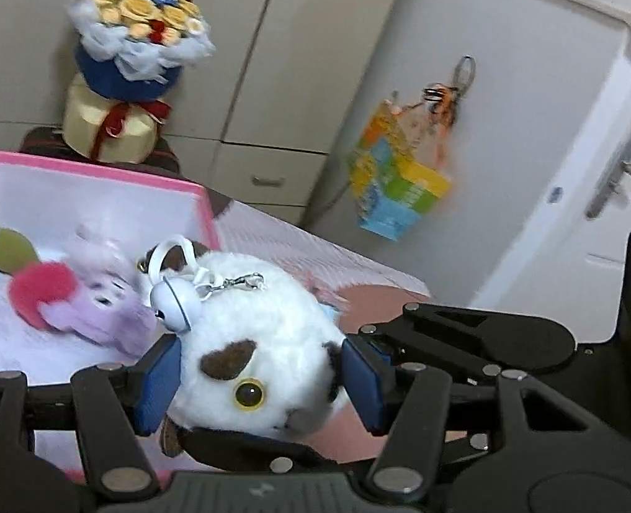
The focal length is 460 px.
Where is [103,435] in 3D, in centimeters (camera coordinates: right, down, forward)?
(-3.6, 3.2, 7.1)

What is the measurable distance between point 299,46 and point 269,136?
25.9cm

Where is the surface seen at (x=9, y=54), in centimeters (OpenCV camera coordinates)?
(-62.2, -41.9, 73.7)

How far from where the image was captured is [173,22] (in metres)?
0.671

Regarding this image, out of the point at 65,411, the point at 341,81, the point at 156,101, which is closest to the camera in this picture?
the point at 65,411

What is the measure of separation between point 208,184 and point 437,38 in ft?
2.325

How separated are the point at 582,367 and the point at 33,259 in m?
0.427

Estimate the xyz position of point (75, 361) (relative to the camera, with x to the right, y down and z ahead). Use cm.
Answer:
(-19.5, 8.9, 33.8)

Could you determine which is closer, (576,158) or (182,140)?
(576,158)

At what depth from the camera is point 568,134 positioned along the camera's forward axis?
718 mm

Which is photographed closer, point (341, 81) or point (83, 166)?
point (83, 166)

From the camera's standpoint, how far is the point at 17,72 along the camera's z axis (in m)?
0.772

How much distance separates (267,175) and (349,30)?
0.463 m

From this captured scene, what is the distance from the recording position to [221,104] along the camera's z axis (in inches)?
42.34

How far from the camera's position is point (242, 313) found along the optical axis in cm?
15.0

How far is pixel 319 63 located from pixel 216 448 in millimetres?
1131

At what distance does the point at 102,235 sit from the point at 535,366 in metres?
0.351

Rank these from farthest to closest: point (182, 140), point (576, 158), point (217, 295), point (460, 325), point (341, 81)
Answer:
point (341, 81) → point (182, 140) → point (576, 158) → point (460, 325) → point (217, 295)

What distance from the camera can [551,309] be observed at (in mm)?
1037

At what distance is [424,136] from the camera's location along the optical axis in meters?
0.958

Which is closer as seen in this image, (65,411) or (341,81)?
(65,411)

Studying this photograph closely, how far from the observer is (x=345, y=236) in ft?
4.287

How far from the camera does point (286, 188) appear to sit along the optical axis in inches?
53.61
